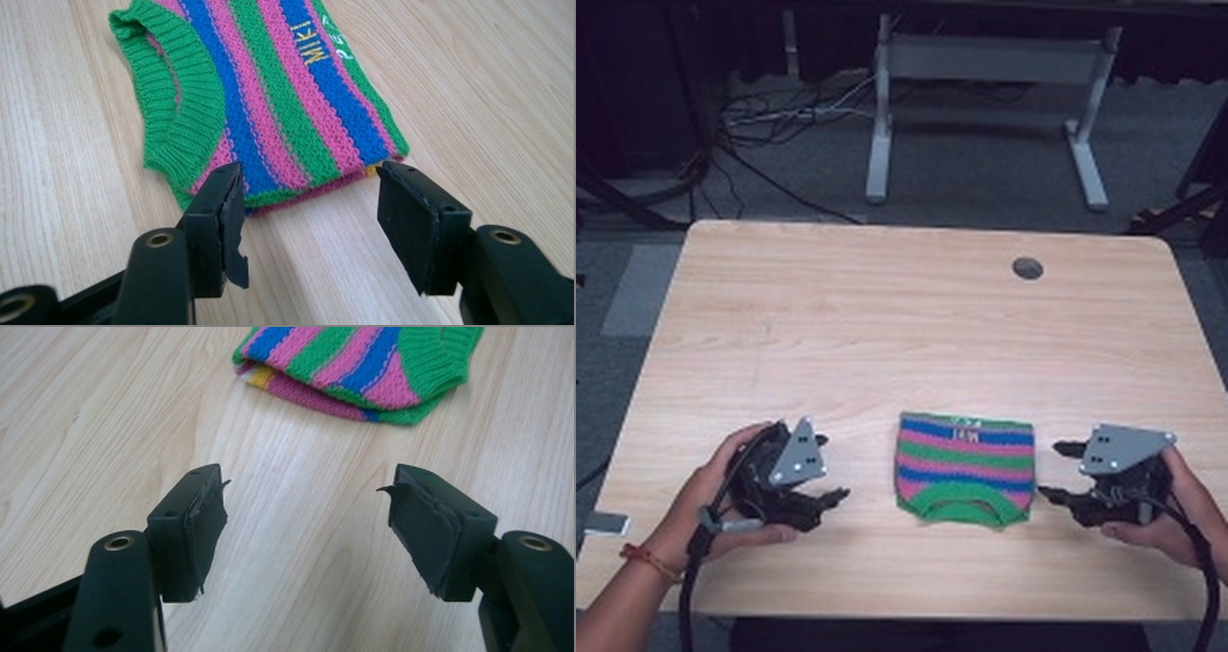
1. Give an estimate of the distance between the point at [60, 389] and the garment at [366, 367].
Approx. 25.1 cm
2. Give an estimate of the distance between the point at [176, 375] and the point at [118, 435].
Approx. 6.2 cm
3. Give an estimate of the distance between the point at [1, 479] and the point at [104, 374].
Approx. 11.0 cm
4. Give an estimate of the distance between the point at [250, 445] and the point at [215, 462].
Approx. 2.4 cm
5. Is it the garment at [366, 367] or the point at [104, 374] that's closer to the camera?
The garment at [366, 367]
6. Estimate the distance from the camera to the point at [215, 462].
Approx. 18.4 cm
